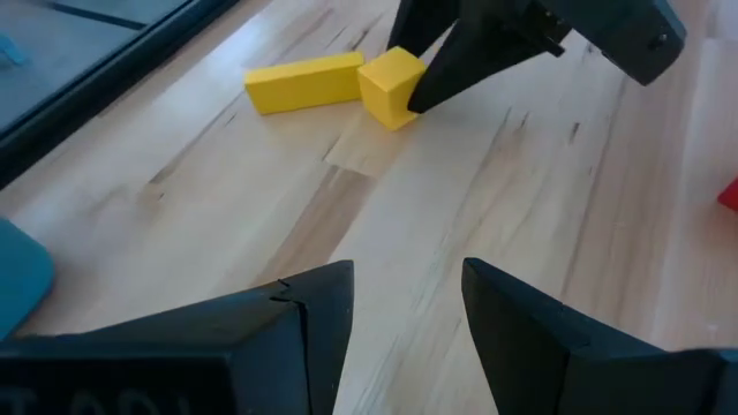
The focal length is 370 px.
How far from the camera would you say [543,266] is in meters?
0.161

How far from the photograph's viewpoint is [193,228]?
0.201m

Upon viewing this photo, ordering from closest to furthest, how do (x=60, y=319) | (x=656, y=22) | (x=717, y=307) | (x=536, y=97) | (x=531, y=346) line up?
(x=531, y=346) → (x=656, y=22) → (x=717, y=307) → (x=60, y=319) → (x=536, y=97)

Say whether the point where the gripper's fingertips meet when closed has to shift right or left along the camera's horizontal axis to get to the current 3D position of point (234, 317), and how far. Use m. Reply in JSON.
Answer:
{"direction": "left", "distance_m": 0.030}

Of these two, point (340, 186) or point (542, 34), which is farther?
point (340, 186)

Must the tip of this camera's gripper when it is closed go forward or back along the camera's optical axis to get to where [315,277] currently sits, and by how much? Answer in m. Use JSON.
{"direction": "back", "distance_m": 0.019}

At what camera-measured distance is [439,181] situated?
195mm

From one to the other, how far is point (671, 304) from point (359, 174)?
149 millimetres

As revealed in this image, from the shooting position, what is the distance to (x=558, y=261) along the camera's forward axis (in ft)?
0.528

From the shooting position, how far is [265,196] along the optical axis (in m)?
0.206

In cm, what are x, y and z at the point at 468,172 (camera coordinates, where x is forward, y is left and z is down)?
(19.5, -5.0, -2.0)

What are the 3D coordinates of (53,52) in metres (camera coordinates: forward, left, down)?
(2.189, 1.888, -0.940)

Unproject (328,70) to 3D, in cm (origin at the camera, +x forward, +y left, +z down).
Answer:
(22.3, 2.7, -8.4)

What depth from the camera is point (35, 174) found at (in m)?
0.246

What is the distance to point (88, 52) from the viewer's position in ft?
6.983

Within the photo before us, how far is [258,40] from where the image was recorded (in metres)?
0.300

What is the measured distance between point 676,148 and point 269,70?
0.746 feet

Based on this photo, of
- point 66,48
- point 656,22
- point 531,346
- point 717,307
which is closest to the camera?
point 531,346

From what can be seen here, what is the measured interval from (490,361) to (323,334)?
4.1 centimetres

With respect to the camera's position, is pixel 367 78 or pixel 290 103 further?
pixel 290 103

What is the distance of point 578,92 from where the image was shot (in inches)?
8.53

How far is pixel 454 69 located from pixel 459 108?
0.038m

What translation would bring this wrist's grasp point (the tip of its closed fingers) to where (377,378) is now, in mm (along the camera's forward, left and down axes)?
(35, 8, 46)

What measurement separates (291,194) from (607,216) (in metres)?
0.156

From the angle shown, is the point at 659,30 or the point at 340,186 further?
the point at 340,186

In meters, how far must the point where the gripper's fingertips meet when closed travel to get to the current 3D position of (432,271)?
0.060

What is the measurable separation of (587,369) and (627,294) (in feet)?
0.397
